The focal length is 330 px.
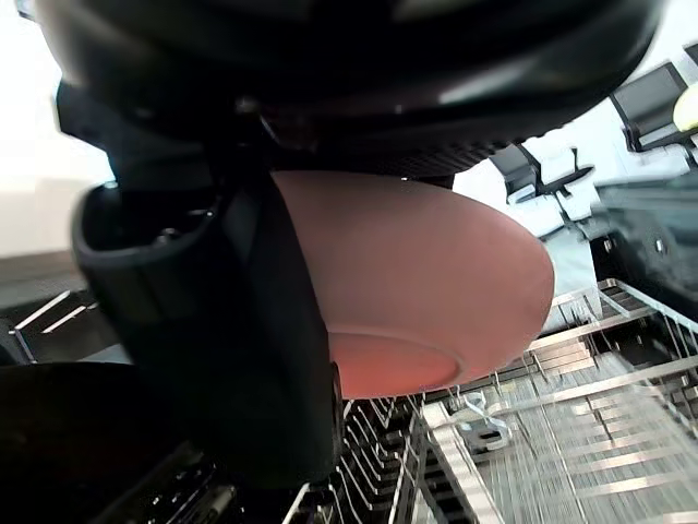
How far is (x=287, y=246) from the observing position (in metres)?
0.063

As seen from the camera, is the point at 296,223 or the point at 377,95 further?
the point at 296,223

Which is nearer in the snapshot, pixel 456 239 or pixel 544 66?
pixel 544 66

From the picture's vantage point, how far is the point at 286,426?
6.8 centimetres

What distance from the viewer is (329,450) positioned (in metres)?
0.083

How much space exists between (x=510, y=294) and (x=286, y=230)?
0.252 ft

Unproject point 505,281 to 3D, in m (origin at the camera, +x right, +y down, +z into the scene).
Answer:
(0.047, 0.004, 0.101)

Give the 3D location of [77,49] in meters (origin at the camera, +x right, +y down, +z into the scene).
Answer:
(-0.034, -0.027, 0.041)

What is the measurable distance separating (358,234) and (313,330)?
2.4 cm

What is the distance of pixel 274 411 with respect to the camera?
0.065 metres

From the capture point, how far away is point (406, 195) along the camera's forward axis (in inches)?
3.21

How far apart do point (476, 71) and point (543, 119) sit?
0.020m

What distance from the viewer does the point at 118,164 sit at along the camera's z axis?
0.166ft

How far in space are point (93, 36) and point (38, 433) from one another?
128 mm

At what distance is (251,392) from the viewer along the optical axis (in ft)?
0.198

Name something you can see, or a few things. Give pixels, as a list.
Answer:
- cup (436, 284)

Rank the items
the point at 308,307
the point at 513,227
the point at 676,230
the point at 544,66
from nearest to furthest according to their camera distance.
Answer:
the point at 544,66 < the point at 308,307 < the point at 513,227 < the point at 676,230

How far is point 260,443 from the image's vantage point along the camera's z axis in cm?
7.0
